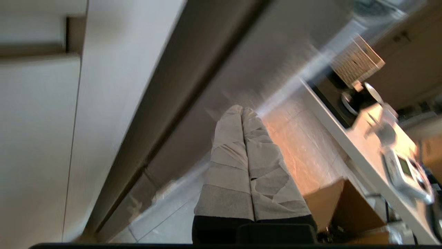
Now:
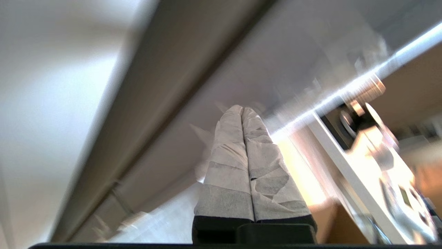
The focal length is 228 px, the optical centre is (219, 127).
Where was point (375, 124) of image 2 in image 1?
[375, 102]
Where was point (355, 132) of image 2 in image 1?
[357, 111]
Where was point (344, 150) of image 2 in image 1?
[345, 128]
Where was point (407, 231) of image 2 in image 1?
[409, 202]
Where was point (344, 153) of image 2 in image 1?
[345, 130]
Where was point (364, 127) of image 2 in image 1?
[365, 106]
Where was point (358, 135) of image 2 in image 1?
[360, 114]
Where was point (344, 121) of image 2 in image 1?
[345, 101]
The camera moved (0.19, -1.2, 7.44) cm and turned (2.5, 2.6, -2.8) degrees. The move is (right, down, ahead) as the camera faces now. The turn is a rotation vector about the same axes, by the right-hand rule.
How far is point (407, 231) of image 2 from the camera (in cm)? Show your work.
Match in image 1: (409, 202)
Lens distortion: small
Corrected for the turn = (409, 202) rotated by (-2.5, -2.6, 2.8) degrees = (391, 219)
Shift in x = 391 - 407 = -16 px
Pixels from centre = 391 - 219 = 172 px
Depth = (focal length · move right - pixels from centre · move ahead) / shift = (228 · 0.19 - 172 · 7.44) / (-16) = (43.32 - 1279.68) / (-16) = -1236.36 / (-16) = 77.3 cm
